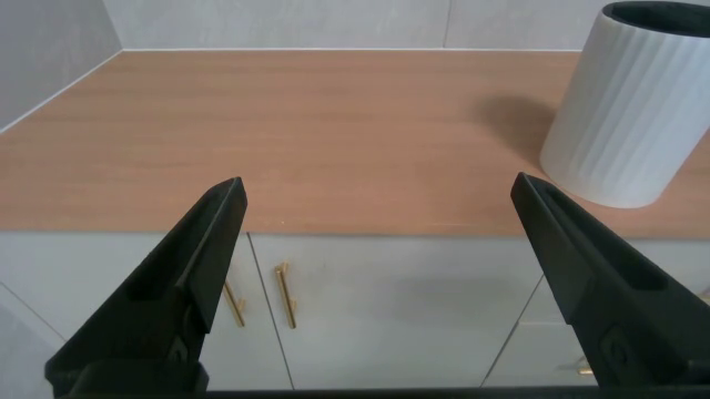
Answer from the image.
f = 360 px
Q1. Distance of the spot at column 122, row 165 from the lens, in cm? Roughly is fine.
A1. 50 centimetres

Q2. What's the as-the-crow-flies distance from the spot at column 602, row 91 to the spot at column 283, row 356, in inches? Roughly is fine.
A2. 26 inches

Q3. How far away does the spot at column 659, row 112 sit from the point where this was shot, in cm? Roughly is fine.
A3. 36 centimetres

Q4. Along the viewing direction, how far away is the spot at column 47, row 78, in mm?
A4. 668 millimetres

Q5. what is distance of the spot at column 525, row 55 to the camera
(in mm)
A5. 842 millimetres

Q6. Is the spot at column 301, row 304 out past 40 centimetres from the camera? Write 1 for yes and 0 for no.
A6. 1

